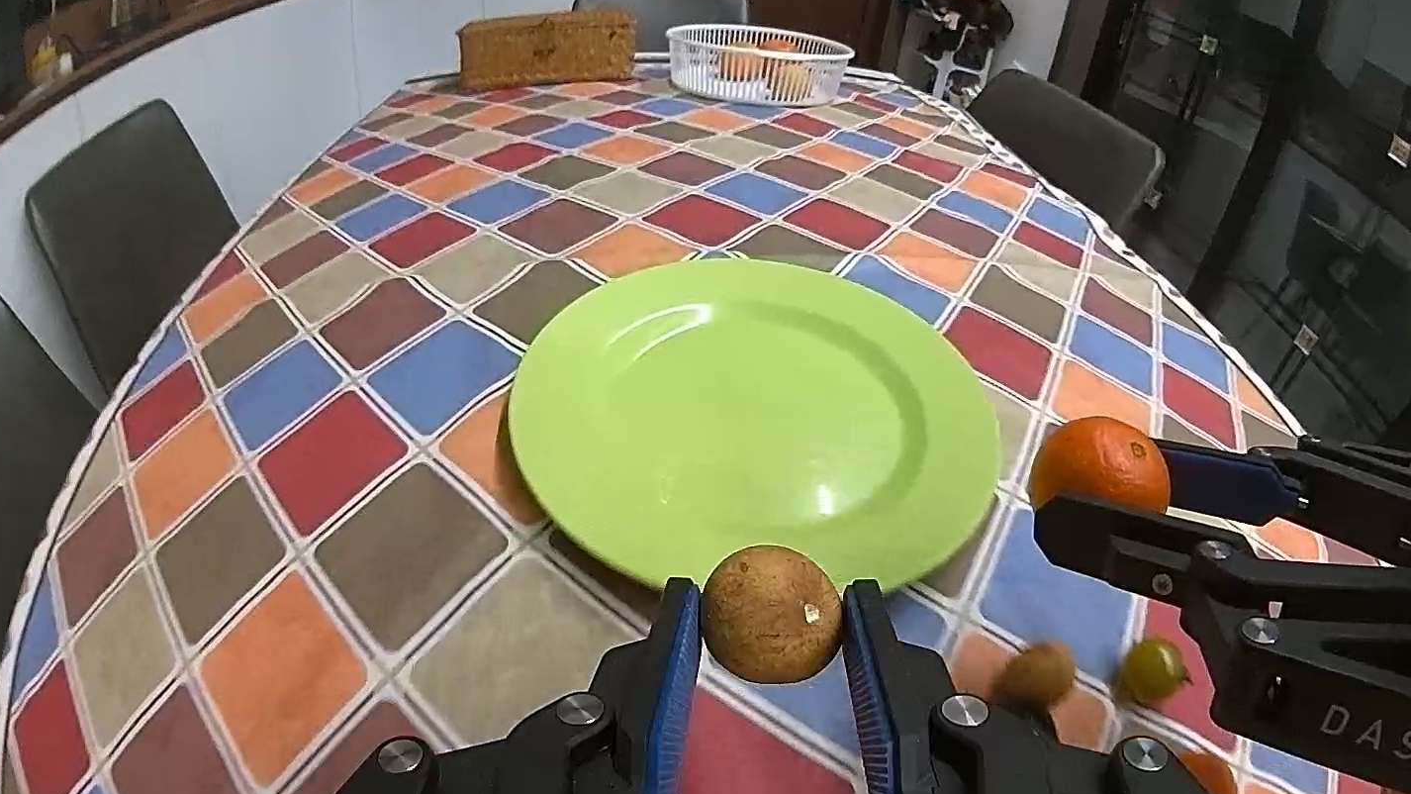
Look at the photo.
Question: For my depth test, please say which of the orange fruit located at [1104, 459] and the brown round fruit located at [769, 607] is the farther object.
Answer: the orange fruit

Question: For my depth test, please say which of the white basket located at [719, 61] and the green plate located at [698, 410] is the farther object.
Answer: the white basket

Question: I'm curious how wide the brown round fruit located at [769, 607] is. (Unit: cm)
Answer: approximately 2.7cm

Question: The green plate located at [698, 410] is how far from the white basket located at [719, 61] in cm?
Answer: approximately 61.6cm

